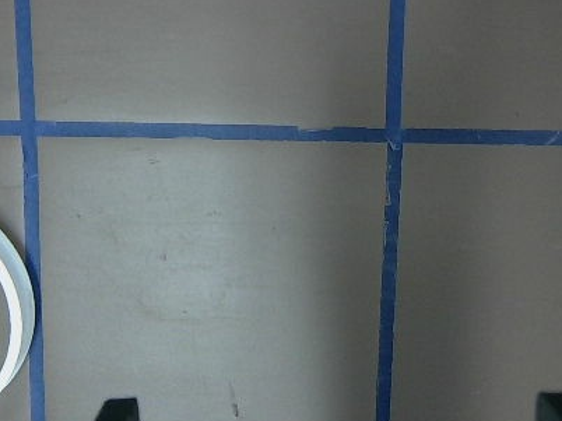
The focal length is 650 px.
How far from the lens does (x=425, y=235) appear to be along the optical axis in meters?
0.434

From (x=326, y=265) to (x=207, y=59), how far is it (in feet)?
0.514

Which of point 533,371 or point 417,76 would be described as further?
point 533,371

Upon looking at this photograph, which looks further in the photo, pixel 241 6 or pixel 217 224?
pixel 217 224

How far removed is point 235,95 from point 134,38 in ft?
0.241

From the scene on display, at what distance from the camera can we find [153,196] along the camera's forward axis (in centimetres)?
43.0

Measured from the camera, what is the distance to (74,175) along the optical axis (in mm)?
428

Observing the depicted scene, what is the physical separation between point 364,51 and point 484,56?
77 millimetres

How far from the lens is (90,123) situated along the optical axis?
1.382ft

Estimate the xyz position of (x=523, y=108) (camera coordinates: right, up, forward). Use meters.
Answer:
(0.157, 0.066, 0.416)

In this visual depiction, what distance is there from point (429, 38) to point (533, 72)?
7.0 centimetres

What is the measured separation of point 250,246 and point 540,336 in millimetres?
207

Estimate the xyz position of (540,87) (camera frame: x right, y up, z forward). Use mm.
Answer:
(167, 79, 413)

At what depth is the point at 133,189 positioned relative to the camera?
430 mm

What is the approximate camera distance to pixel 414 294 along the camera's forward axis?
44.2 cm

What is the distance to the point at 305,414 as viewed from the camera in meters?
0.460

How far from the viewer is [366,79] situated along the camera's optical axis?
0.413 meters

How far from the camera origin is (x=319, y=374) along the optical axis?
1.491ft

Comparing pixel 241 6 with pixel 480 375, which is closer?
pixel 241 6

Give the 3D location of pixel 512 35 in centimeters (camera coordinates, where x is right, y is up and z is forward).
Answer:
(14.7, 11.1, 40.7)

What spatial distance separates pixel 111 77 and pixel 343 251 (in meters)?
0.190
